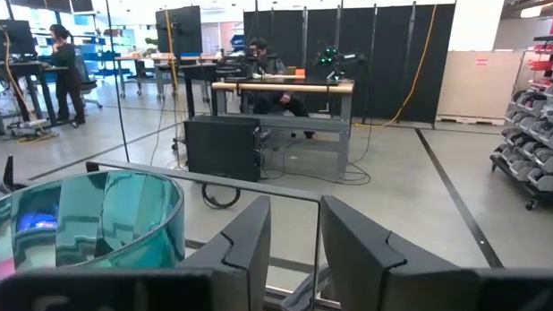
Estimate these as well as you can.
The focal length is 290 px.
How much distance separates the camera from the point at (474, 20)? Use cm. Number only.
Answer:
434.6
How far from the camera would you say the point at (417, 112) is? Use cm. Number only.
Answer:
483.1
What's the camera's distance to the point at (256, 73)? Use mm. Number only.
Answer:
3003
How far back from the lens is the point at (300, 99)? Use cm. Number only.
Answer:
274.4
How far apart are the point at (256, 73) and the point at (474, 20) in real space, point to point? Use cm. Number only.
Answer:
363.5
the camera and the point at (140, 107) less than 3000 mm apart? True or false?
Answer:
False
